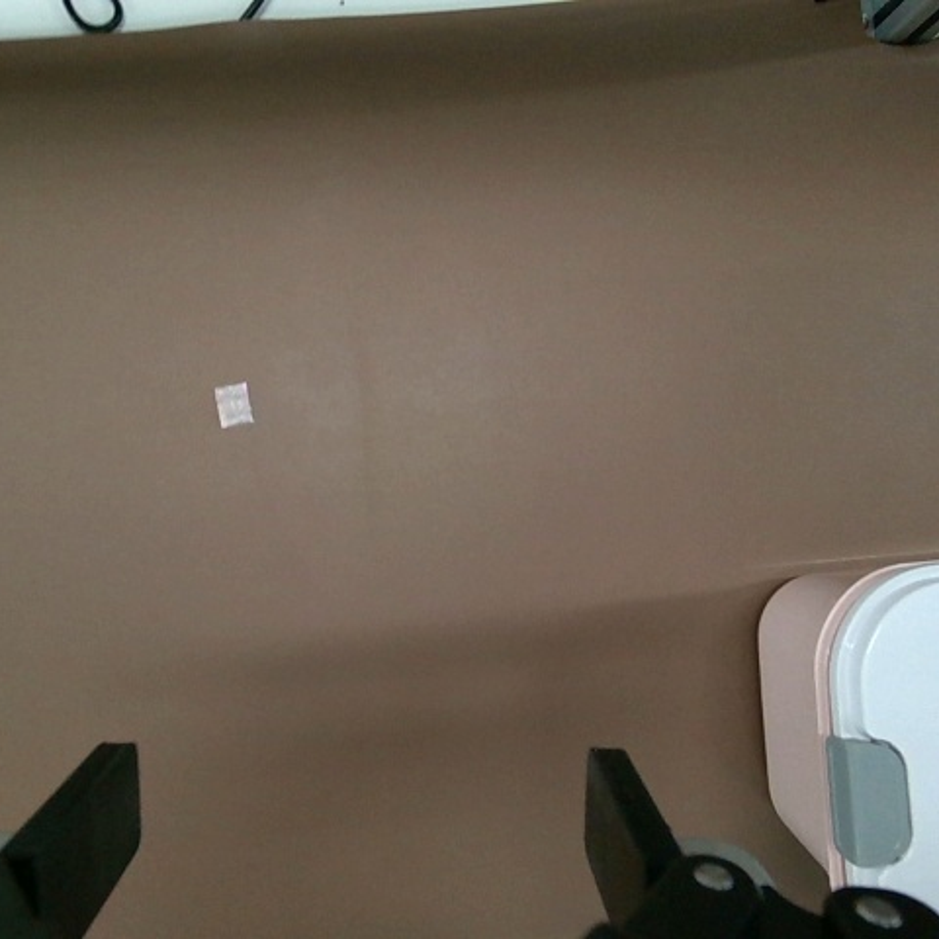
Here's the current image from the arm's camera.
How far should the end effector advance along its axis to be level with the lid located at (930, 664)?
roughly 23.5 cm
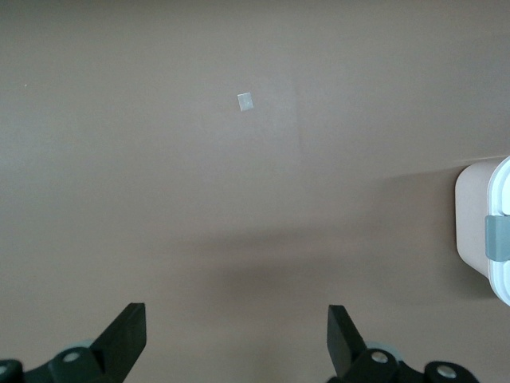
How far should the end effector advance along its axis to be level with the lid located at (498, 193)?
roughly 26.2 cm
